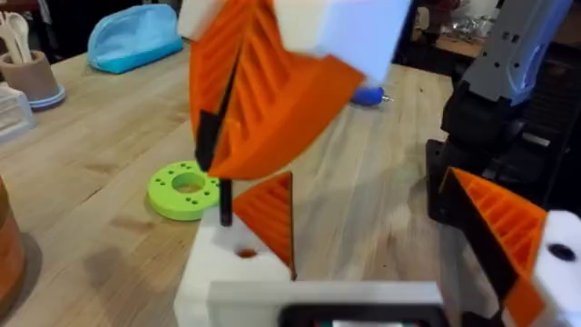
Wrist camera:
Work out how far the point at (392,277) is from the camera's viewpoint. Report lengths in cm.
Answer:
34.2 centimetres.
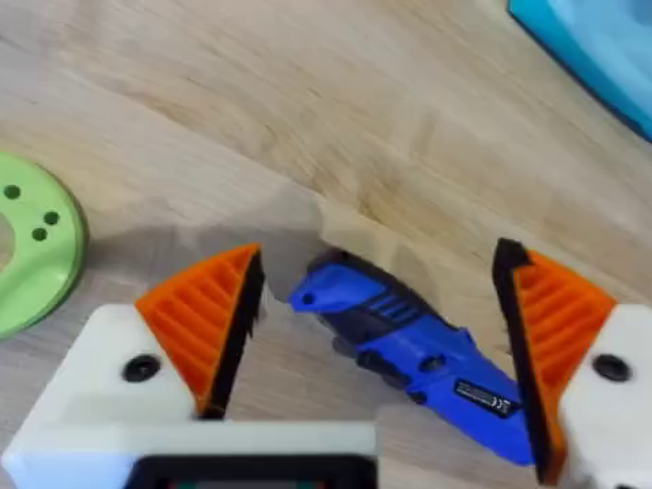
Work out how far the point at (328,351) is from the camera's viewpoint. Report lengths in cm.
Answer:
30.7 centimetres.
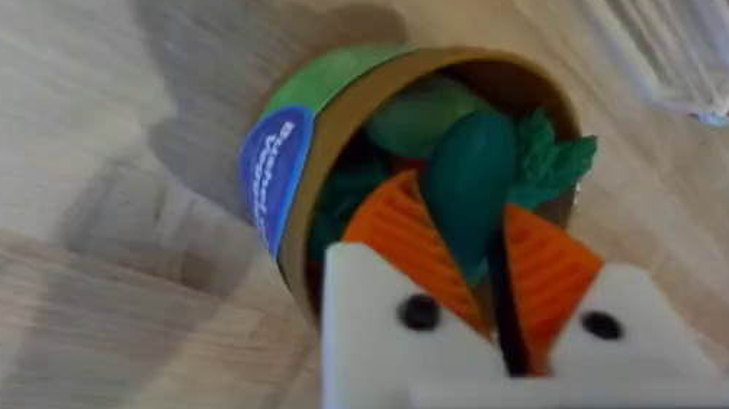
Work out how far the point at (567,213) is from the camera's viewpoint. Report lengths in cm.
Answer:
24.6 centimetres.
